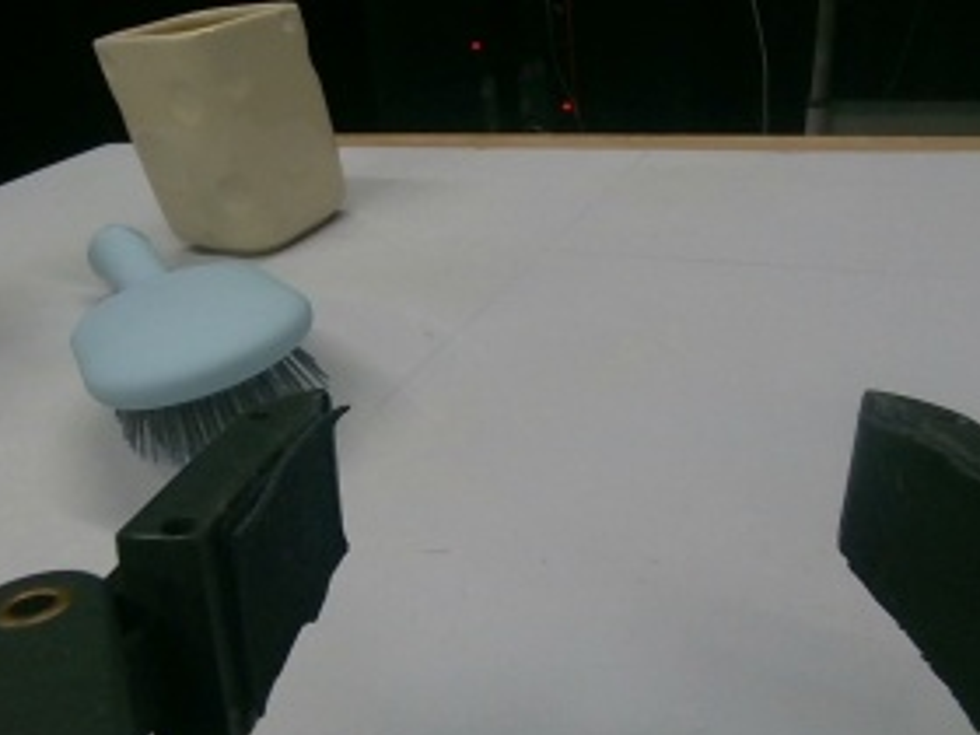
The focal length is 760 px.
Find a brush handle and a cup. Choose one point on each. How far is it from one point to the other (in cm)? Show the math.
Brush handle: pixel (117, 253), depth ≈ 34.0 cm
Cup: pixel (208, 75), depth ≈ 33.9 cm
Difference in the image plane ≈ 9.0 cm
Depth difference = 34.0 - 33.9 = 0.1 cm
Distance = √(difference in the image plane² + depth difference²) = √(9.0² + 0.1²) = 9.0 cm
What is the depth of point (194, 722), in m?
0.072
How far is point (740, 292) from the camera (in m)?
0.292
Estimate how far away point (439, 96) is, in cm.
176.9
